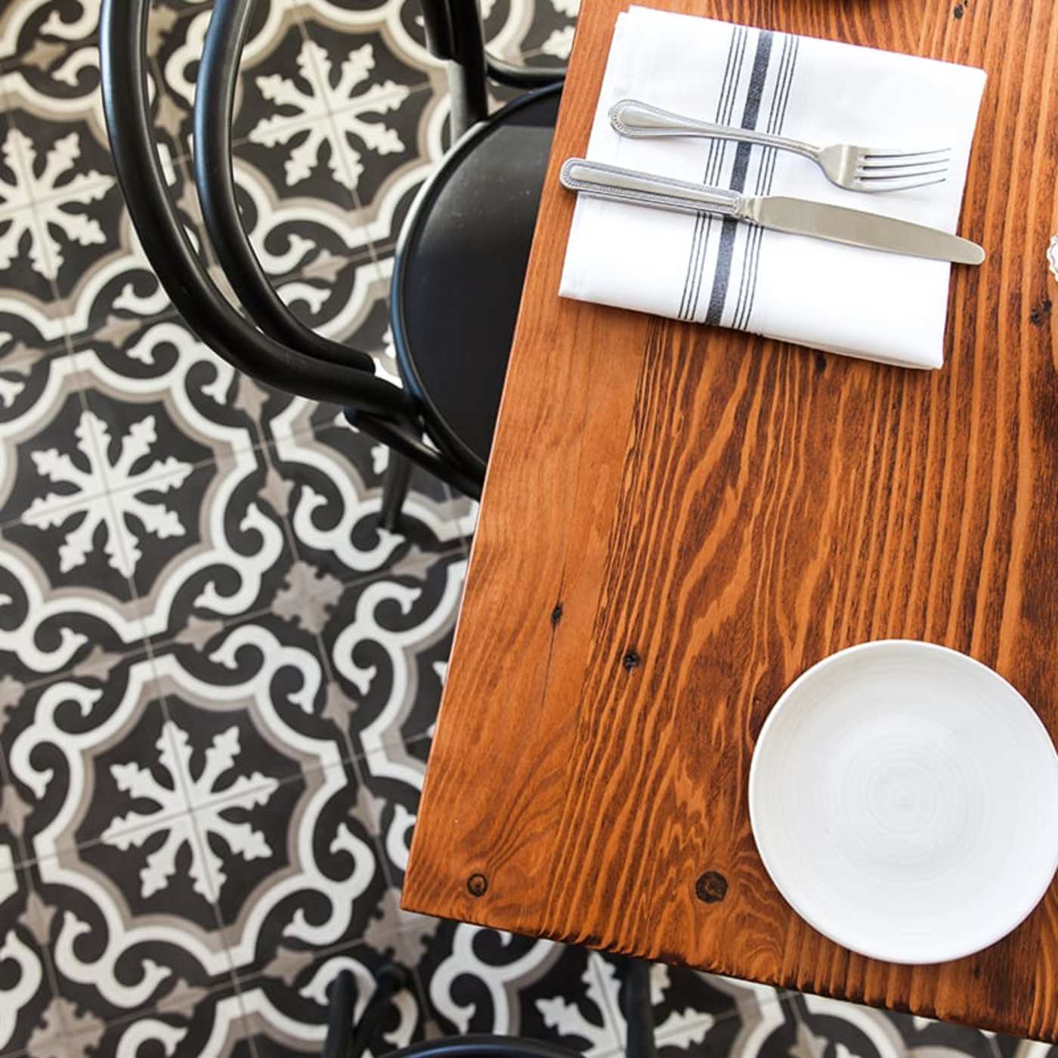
What's the range from the camera to the black chair seat at (470, 273)?
A. 44.4 cm
B. 122.8 cm
C. 62.4 cm
D. 87.5 cm
B
Roughly how far is the white folded napkin at (756, 255) from the spot at pixel (497, 549) in the actual scene?
A. 60.5 cm
B. 21.4 cm
C. 35.9 cm
D. 101.7 cm
B
What's the range from the camera to the silver knife?
A. 275.4 cm
B. 481.5 cm
C. 90.0 cm
D. 157.5 cm
C
How far are the silver knife at (772, 211) and the black chair seat at (470, 273) from each other?
A. 37.2 cm
B. 52.2 cm
A
Which of the spot at pixel (91, 242) and the white folded napkin at (756, 255) is at the greater distance from the camera?
A. the spot at pixel (91, 242)
B. the white folded napkin at (756, 255)
A
please estimate depth for the silver fork
A. 185.5 cm
B. 91.1 cm
C. 264.6 cm
D. 130.0 cm
B
